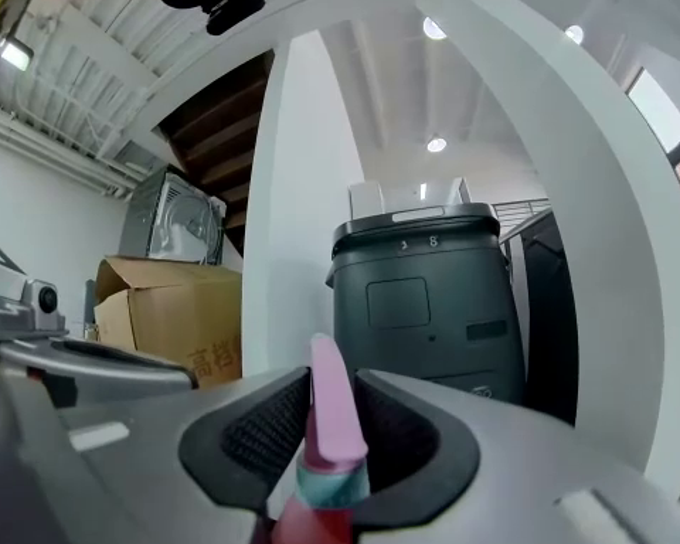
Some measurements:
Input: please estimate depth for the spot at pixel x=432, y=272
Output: 528 mm, roughly.
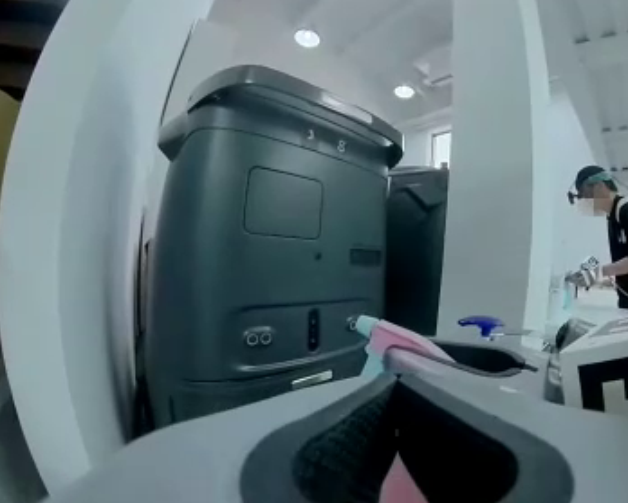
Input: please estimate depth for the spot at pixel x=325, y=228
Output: 571 mm, roughly.
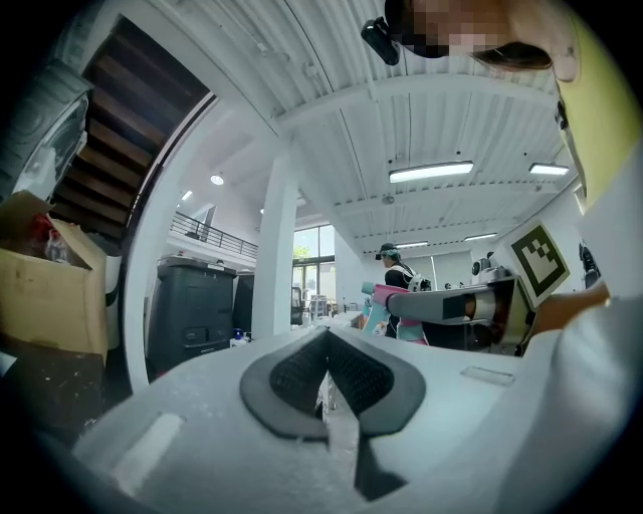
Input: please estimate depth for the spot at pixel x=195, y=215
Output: 4911 mm, roughly.
